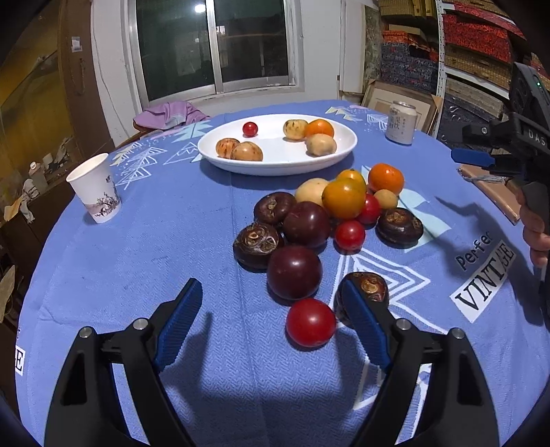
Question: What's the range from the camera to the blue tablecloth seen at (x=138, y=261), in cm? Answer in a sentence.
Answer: From where the picture was taken, the blue tablecloth seen at (x=138, y=261) is about 18.0 cm away.

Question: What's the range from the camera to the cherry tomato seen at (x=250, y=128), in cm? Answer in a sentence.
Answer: From where the picture was taken, the cherry tomato seen at (x=250, y=128) is about 36.9 cm away.

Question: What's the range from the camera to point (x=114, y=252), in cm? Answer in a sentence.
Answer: From where the picture was taken, point (x=114, y=252) is about 19.0 cm away.

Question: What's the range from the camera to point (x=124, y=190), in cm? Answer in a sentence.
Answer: From where the picture was taken, point (x=124, y=190) is about 29.6 cm away.

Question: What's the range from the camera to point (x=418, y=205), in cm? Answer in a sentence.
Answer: From where the picture was taken, point (x=418, y=205) is about 21.9 cm away.

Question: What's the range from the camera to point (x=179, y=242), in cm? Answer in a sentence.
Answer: From where the picture was taken, point (x=179, y=242) is about 19.8 cm away.

